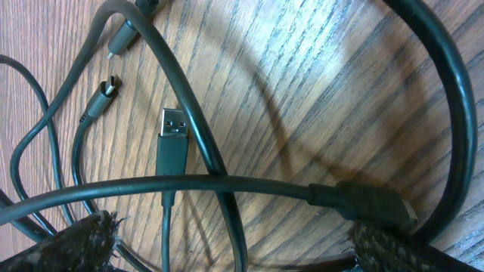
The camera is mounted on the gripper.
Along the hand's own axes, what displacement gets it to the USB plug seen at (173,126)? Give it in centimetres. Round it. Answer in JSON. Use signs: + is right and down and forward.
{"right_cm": -3, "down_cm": -3, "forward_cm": 4}

